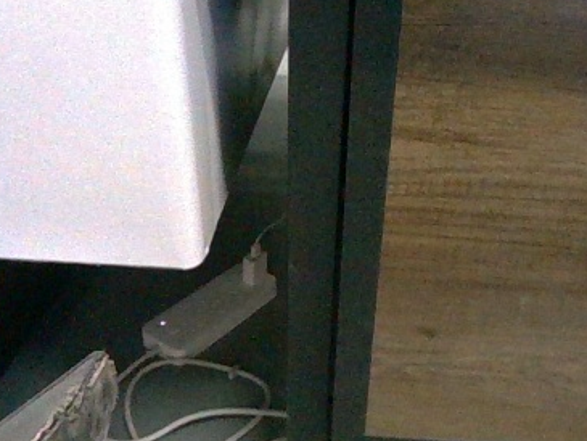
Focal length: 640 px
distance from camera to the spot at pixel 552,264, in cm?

It's about 44.4 cm away.

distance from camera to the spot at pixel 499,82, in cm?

It's about 38.6 cm away.

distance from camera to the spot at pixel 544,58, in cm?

It's about 37.6 cm away.

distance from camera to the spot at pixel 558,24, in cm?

It's about 36.7 cm away.

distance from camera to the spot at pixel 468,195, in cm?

It's about 42.5 cm away.

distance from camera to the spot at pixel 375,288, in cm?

It's about 47.5 cm away.

